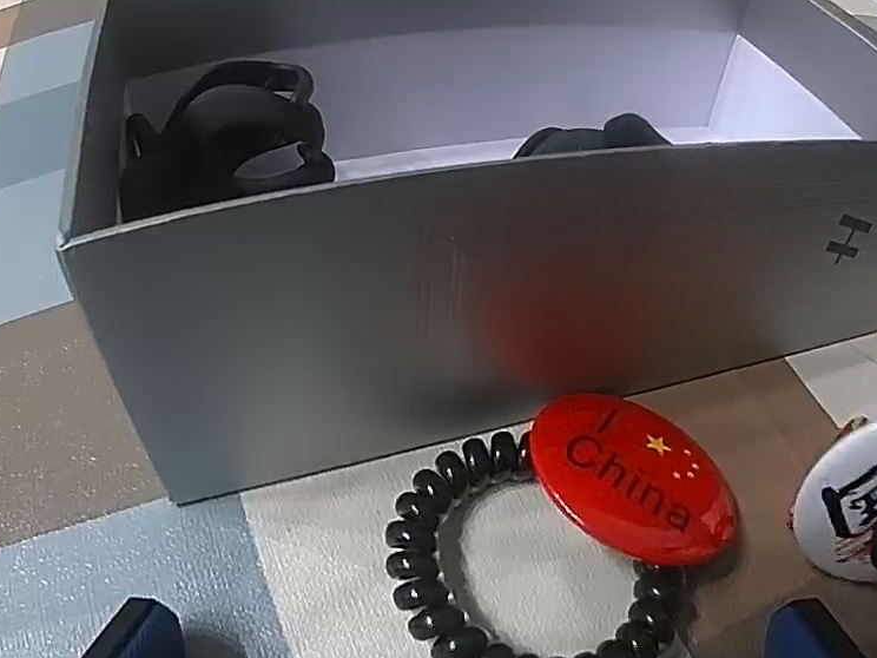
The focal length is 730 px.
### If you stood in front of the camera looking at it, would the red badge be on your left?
Yes

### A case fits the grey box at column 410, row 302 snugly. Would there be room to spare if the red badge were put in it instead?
Yes

